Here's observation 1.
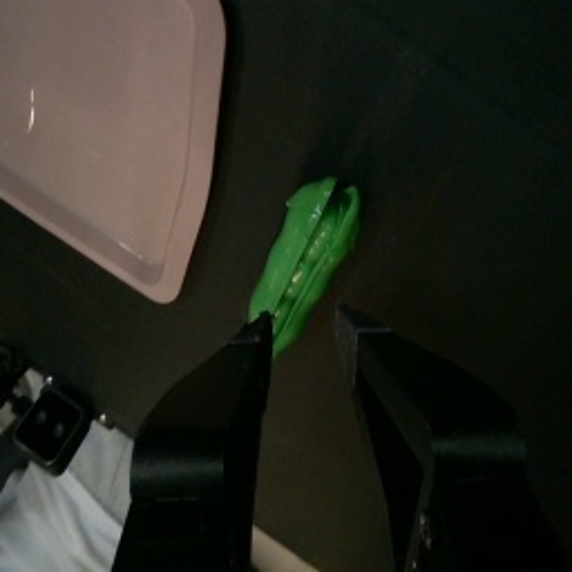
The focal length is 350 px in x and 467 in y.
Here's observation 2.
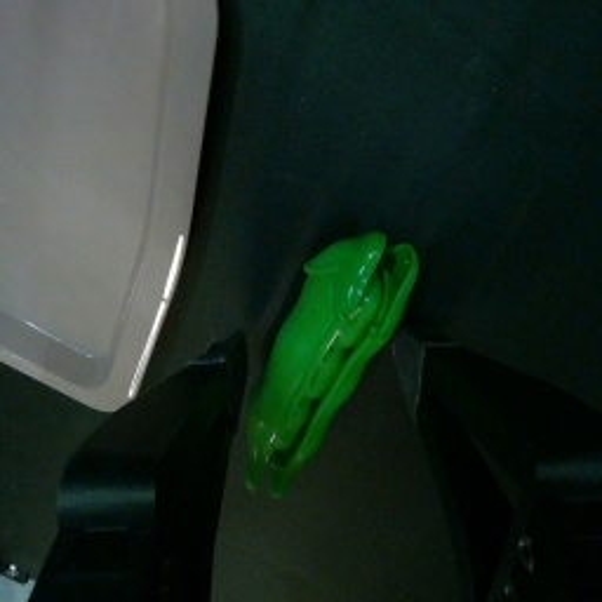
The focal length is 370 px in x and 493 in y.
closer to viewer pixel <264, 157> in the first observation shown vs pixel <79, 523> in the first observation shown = pixel <264, 157> in the first observation shown
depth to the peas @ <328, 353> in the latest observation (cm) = 13.0
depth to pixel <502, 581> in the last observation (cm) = 8.3
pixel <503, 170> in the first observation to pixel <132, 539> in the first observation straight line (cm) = 16.9
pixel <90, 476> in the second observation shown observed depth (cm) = 7.1
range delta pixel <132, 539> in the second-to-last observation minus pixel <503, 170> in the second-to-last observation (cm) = -8.7
